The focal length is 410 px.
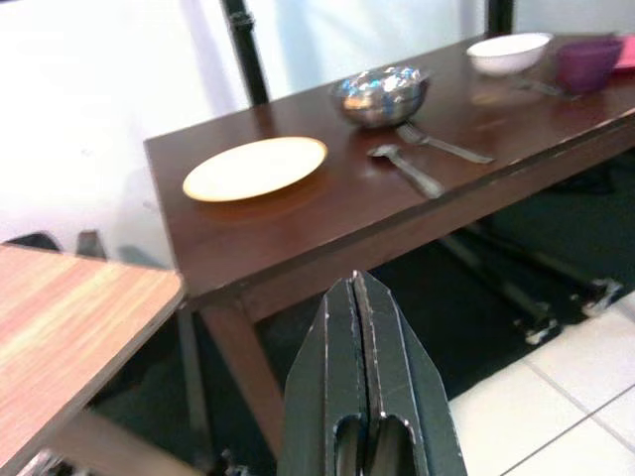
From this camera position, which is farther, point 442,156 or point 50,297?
point 442,156

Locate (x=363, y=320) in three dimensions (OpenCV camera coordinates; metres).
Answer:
(0.009, 0.018, 0.087)

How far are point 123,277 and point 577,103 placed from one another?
2.136 ft

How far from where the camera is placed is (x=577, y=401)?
2.785 ft

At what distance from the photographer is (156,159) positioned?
75.4 cm

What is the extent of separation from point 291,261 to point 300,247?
0.02 meters

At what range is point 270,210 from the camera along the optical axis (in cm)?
49.2

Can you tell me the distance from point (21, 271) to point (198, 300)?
0.681 ft

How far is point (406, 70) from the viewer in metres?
0.66

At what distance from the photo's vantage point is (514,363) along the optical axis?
0.95 meters

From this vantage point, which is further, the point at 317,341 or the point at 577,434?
the point at 577,434

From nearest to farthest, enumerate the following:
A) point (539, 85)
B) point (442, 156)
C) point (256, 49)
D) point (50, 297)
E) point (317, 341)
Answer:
point (317, 341)
point (50, 297)
point (442, 156)
point (539, 85)
point (256, 49)

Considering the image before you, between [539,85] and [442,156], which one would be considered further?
[539,85]

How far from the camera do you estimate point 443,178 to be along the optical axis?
1.550 ft

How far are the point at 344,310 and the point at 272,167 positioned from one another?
0.53m

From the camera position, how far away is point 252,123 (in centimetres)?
82.1

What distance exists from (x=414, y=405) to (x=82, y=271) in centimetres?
41.6

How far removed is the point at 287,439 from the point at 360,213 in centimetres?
38.9

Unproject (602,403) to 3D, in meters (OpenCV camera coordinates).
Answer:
(0.593, 0.353, 0.834)

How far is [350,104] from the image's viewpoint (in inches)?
23.75

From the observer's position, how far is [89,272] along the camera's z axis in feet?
1.29

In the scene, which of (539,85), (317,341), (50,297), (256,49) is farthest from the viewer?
(256,49)

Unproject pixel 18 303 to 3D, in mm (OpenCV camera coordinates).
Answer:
(-284, 64, 371)
